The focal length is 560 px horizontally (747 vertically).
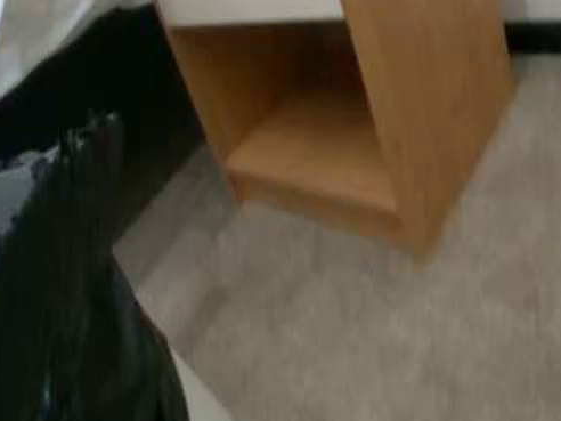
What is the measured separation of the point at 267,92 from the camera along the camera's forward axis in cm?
103.8

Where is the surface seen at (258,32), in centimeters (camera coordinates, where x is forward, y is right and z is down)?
(100.4, -4.1, -24.5)

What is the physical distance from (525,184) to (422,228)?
0.155 meters

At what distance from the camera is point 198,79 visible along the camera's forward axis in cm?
93.3

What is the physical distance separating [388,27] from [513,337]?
303mm

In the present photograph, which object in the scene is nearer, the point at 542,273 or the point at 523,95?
the point at 542,273

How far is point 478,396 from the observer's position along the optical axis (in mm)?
598

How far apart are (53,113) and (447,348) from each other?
2.100ft

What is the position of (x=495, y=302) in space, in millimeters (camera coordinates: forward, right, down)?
(659, 256, 82)

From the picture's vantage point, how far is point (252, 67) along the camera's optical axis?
3.299 feet

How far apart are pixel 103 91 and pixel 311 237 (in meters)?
0.394

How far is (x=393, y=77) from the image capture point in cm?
67.0

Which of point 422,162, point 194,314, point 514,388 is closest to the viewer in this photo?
point 514,388

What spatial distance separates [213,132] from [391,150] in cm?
38.4

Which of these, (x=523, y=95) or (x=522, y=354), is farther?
(x=523, y=95)

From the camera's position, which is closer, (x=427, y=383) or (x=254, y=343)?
(x=427, y=383)

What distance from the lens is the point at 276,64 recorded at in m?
1.043

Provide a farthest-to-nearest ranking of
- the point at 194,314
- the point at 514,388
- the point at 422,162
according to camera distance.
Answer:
1. the point at 194,314
2. the point at 422,162
3. the point at 514,388

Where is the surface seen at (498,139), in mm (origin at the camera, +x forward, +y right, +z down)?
(832, 335, -81)

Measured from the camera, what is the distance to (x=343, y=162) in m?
0.839

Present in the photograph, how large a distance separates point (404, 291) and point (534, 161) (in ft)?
0.796

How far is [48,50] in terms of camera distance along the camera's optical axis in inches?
31.57

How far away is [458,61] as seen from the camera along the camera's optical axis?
76.3cm
